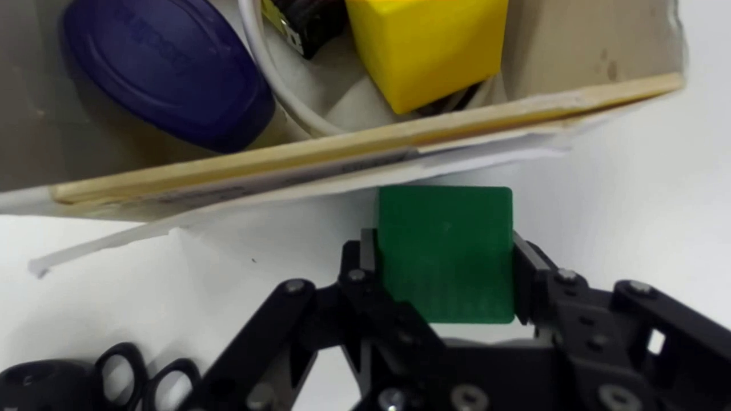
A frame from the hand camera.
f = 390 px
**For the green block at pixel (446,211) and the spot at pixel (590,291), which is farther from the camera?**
Looks like the green block at pixel (446,211).

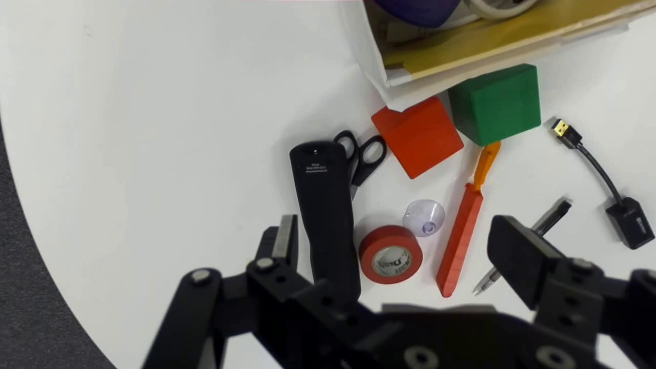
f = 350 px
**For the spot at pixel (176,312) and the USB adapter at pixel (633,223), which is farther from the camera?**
Looks like the USB adapter at pixel (633,223).

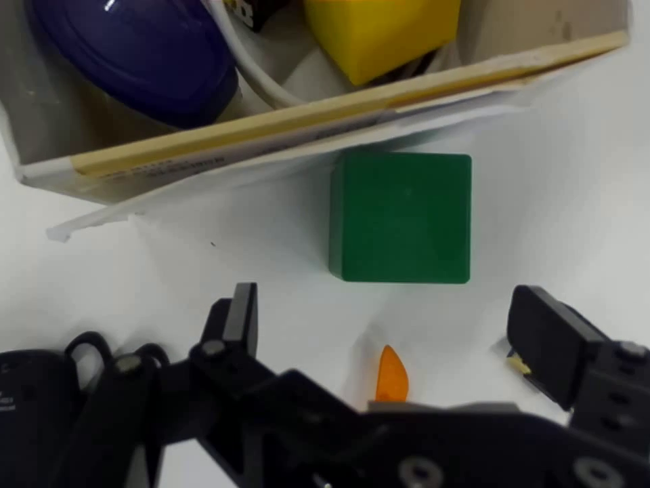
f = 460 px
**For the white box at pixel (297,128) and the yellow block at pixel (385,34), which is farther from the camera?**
Looks like the yellow block.

